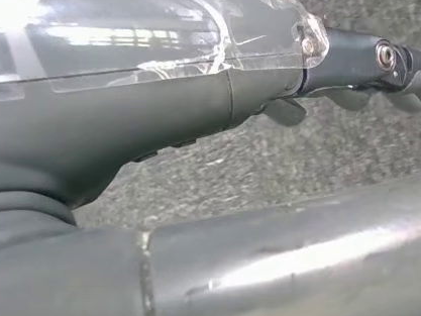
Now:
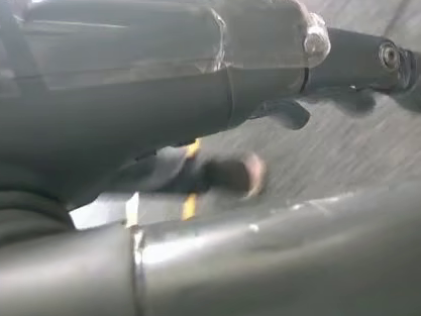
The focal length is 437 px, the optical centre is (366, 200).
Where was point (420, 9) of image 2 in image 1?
out of view
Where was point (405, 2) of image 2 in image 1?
out of view
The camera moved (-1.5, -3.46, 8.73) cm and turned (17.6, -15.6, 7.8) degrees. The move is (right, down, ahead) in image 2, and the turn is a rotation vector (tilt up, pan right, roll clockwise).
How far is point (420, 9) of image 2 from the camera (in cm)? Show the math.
In image 1: out of view, so can't triangulate
Depth ≈ 88.0 cm
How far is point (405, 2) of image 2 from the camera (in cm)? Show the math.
In image 1: out of view, so can't triangulate
Depth ≈ 90.6 cm
